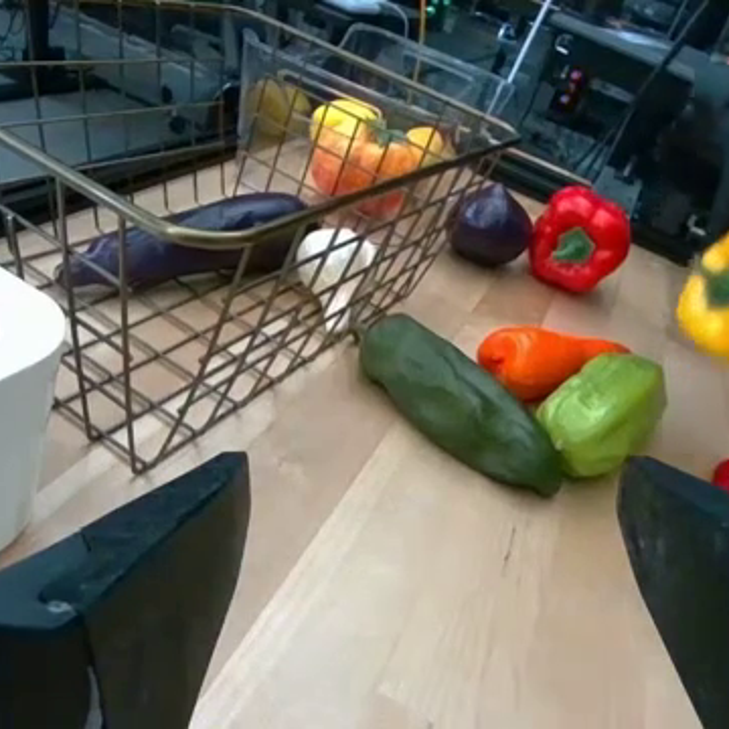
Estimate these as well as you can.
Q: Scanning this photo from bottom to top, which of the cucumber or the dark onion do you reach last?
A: the dark onion
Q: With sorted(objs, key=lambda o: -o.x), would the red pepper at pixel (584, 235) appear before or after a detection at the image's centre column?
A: before
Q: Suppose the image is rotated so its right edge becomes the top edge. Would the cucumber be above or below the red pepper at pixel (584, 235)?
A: below
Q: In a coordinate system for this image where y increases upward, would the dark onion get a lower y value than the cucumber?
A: no
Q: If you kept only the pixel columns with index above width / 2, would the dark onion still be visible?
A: yes
